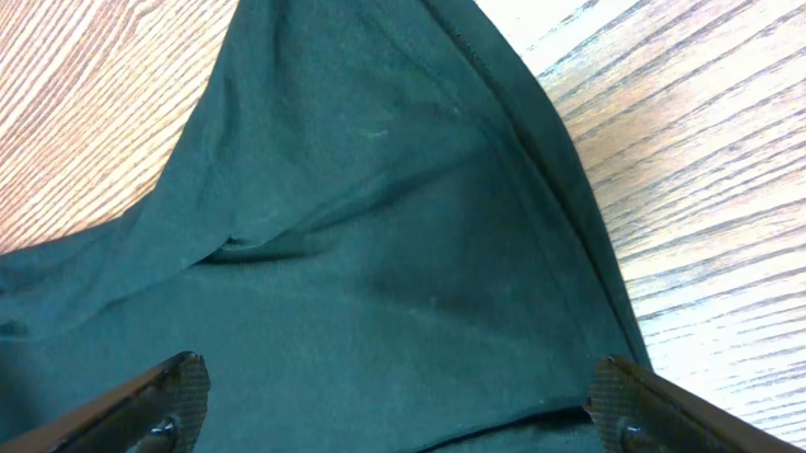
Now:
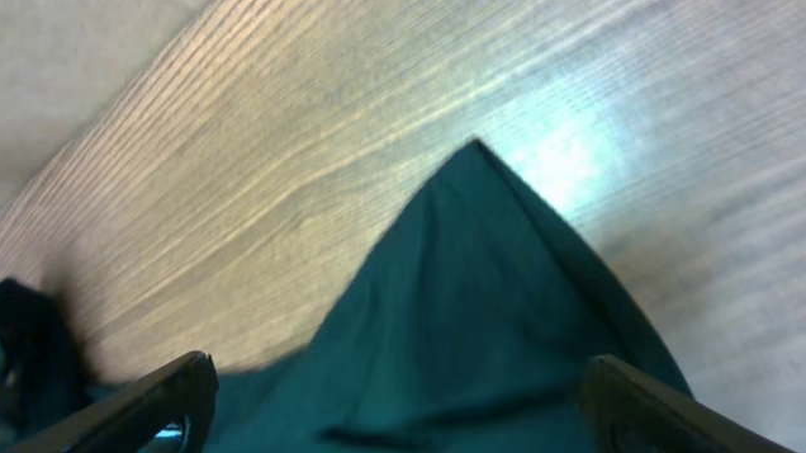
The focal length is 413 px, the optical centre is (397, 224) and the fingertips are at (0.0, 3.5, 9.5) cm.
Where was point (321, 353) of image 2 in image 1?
[184, 170]
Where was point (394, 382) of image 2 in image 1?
[267, 185]
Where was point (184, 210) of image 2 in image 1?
out of view
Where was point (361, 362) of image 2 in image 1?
[228, 169]
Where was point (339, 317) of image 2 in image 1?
[195, 125]
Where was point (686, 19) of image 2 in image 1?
out of view
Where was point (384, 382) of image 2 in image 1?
[256, 187]
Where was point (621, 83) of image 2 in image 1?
out of view
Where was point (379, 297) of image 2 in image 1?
[235, 94]
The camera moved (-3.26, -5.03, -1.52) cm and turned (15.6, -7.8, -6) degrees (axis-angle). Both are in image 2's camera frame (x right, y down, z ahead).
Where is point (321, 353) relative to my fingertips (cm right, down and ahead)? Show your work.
Match in image 1: (184, 170)
Lens distortion: small
With the camera's turn undone = (184, 170) rotated by (-15.6, 7.8, 6) degrees = (252, 265)
Parallax in y = 265 - 353 = -88 px
Pixels from centre = 265 - 224 = 41 px
Depth = (focal length * move down - pixels from centre * move ahead) / parallax = (413 * (-5.03) - 41 * (-1.52)) / (-88) = (-2077.39 - (-62.32)) / (-88) = -2015.07 / (-88) = 22.9 cm
Right of the camera = (x - centre x) * depth / focal length = (321 - 397) * 22.9 / 413 = -4.2 cm
Down from the camera = (y - centre y) * depth / focal length = (353 - 224) * 22.9 / 413 = 7.2 cm
Offset = (right, down, depth) - fingertips = (-4.2, 7.2, 22.9) - (0.0, 3.5, 9.5) = (-4.2, 3.7, 13.4) cm
Would closing now pinch that exact spot? no
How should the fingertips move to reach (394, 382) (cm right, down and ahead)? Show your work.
Match in image 1: (267, 185)
Lens distortion: small
With the camera's turn undone = (267, 185) rotated by (-15.6, 7.8, 6) degrees = (325, 287)
Parallax in y = 287 - 382 = -95 px
Pixels from centre = 287 - 224 = 63 px
Depth = (focal length * move down - pixels from centre * move ahead) / parallax = (413 * (-5.03) - 63 * (-1.52)) / (-95) = (-2077.39 - (-95.76)) / (-95) = -1981.63 / (-95) = 20.9 cm
Right of the camera = (x - centre x) * depth / focal length = (394 - 397) * 20.9 / 413 = -0.2 cm
Down from the camera = (y - centre y) * depth / focal length = (382 - 224) * 20.9 / 413 = 8.0 cm
Offset = (right, down, depth) - fingertips = (-0.2, 8.0, 20.9) - (0.0, 3.5, 9.5) = (-0.2, 4.5, 11.4) cm
Would closing now pinch that exact spot? no
